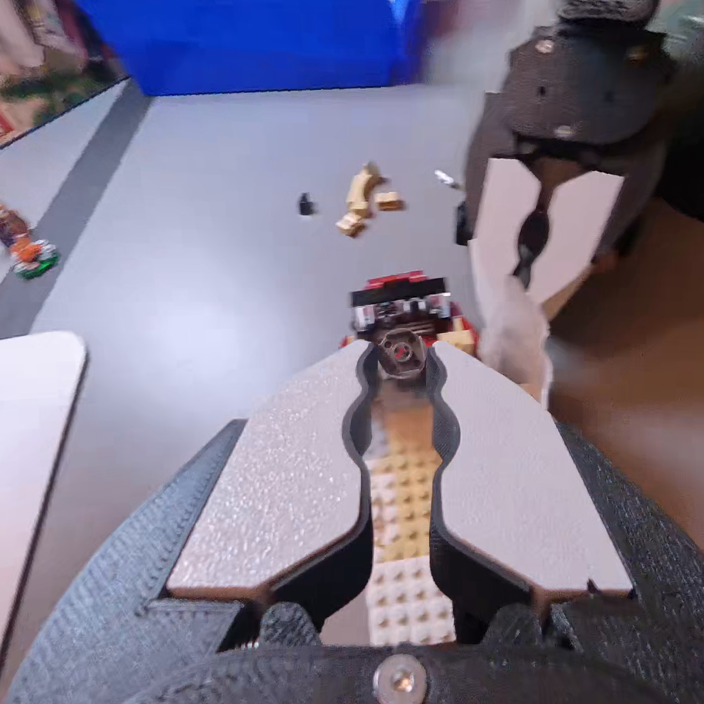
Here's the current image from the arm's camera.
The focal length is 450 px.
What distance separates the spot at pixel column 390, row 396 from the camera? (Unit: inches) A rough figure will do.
9 in
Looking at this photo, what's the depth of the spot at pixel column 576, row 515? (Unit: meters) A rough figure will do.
0.07 m
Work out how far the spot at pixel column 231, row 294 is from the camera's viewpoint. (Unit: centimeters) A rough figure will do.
33 cm
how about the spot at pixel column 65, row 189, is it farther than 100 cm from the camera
nope
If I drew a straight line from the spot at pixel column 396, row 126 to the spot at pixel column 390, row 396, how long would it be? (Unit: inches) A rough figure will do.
12 in
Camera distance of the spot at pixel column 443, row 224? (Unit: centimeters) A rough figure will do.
33 cm
